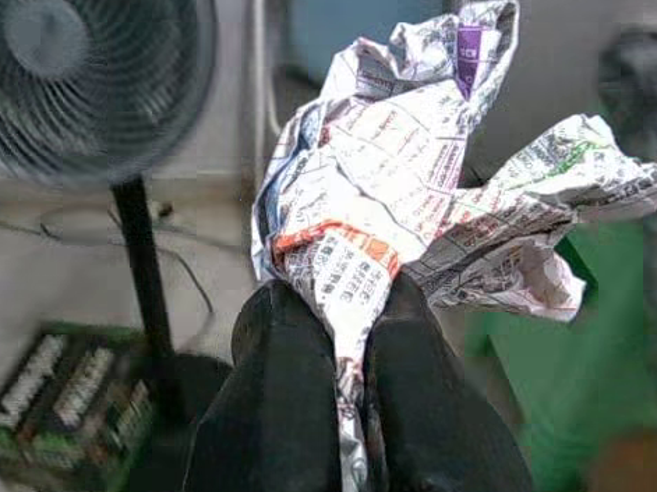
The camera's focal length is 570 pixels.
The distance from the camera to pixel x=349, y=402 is 6.8 cm.
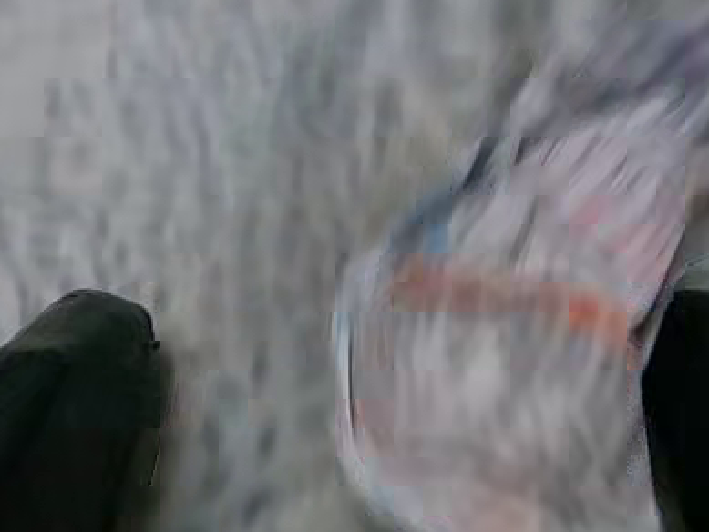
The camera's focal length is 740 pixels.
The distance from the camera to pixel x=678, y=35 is 14.7 cm.
